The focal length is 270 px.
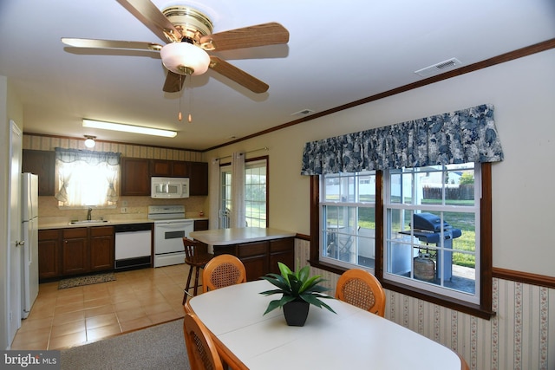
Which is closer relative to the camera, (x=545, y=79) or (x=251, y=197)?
(x=545, y=79)

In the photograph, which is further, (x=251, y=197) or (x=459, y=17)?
(x=251, y=197)

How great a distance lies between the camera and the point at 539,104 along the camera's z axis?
1.75 m

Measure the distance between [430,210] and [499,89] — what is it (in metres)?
1.04

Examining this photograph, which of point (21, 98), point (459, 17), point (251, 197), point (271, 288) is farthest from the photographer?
point (251, 197)

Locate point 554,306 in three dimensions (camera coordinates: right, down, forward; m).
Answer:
(1.73, 0.76, 1.67)

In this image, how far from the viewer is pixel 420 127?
7.49 feet

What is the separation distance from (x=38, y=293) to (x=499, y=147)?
560 centimetres

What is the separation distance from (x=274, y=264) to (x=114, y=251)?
3.07 metres

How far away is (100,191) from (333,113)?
4525mm

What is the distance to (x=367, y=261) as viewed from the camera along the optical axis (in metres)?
2.89

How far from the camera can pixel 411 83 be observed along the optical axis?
2.38 metres

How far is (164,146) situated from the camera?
5.66 metres

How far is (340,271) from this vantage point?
2.98m

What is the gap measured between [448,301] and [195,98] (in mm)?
2958

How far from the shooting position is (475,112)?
1.98 metres

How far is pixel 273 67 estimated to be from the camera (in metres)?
2.09

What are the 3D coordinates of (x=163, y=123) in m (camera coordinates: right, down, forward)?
(-1.64, -0.89, 3.85)

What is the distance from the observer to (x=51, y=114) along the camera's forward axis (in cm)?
339

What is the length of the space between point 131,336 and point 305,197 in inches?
96.1

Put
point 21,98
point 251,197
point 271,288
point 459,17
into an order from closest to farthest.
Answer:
point 459,17 → point 271,288 → point 21,98 → point 251,197

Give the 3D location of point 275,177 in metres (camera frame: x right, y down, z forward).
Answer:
(-0.03, -0.12, 4.07)

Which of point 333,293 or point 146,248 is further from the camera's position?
point 146,248
